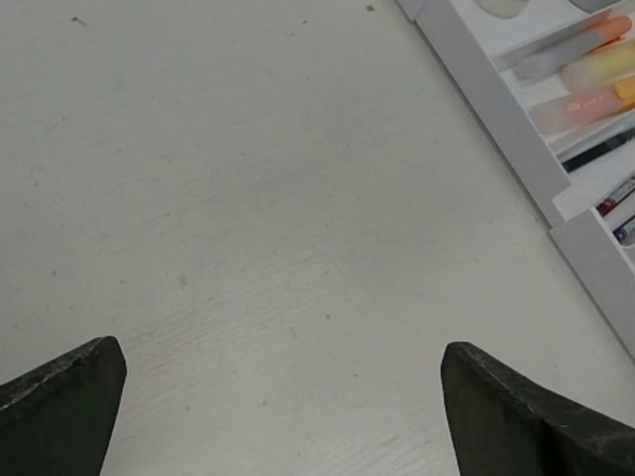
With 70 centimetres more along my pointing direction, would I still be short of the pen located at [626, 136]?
No
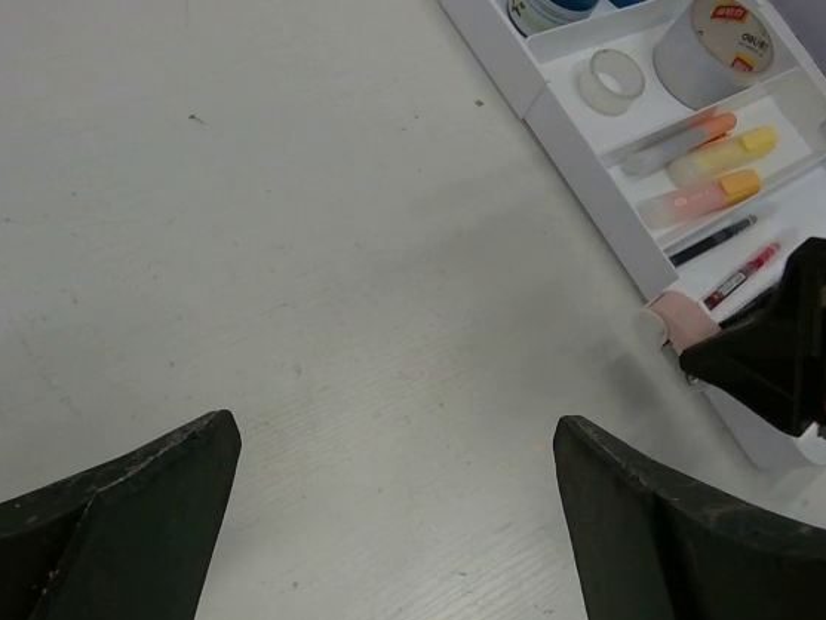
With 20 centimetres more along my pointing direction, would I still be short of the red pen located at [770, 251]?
Yes
